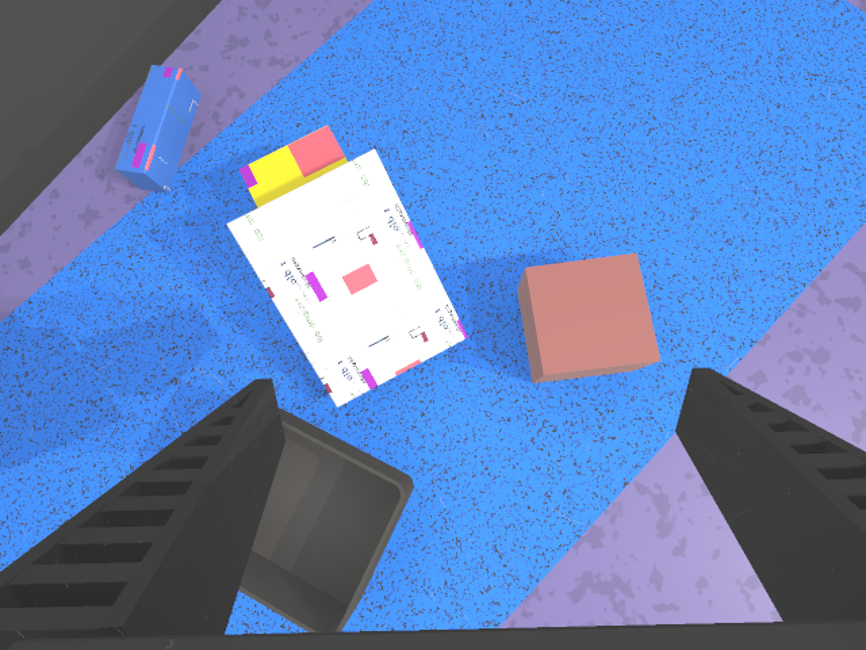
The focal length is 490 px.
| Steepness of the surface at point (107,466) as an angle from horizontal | 0° |
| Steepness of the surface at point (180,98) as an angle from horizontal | 90° |
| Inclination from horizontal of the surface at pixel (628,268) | 0° |
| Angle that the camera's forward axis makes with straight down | 13° |
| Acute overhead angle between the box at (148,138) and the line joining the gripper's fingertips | 78° |
